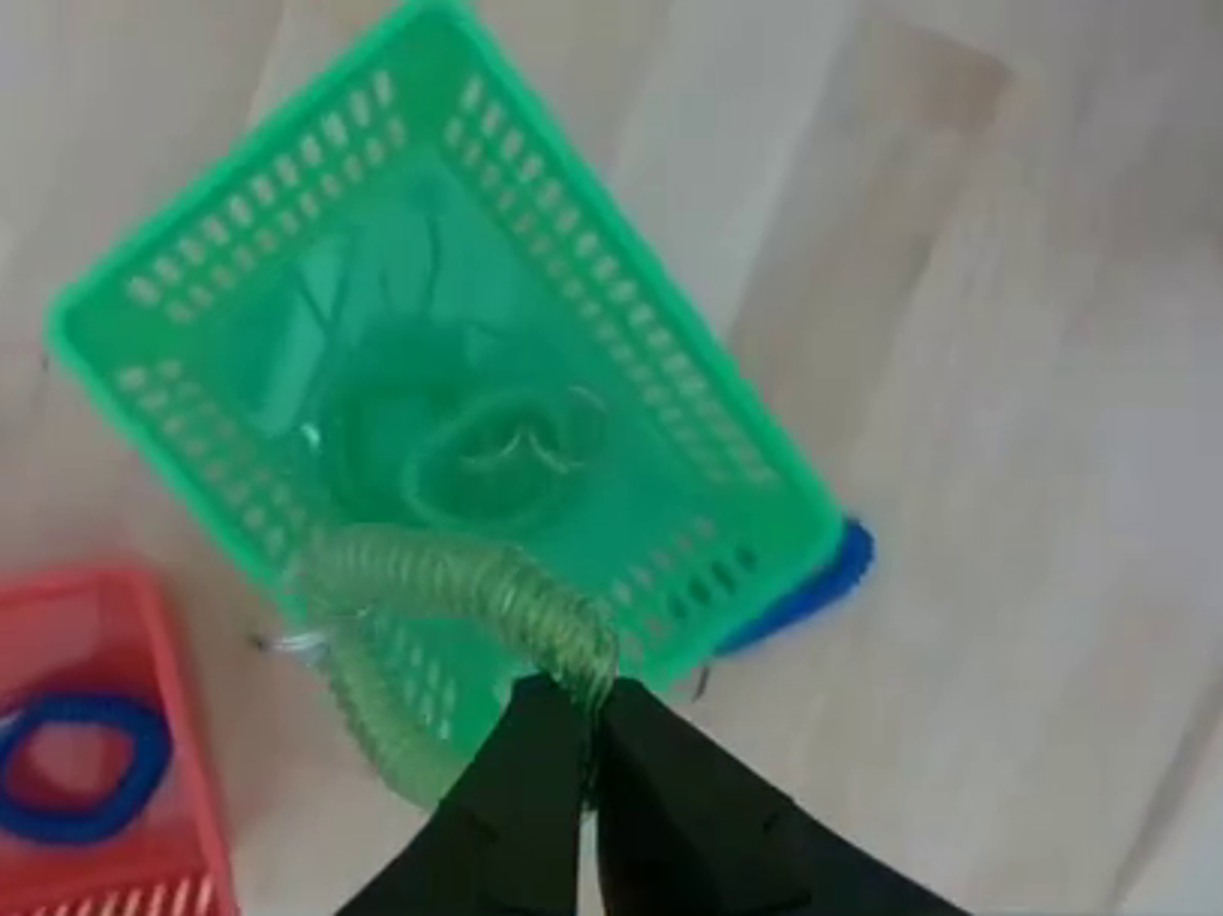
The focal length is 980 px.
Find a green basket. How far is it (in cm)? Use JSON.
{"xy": [392, 340], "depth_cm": 26.4}
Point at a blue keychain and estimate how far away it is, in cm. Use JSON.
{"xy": [85, 824], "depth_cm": 27.3}
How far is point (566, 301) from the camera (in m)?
0.254
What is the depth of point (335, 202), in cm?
25.1
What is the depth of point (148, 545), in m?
0.269
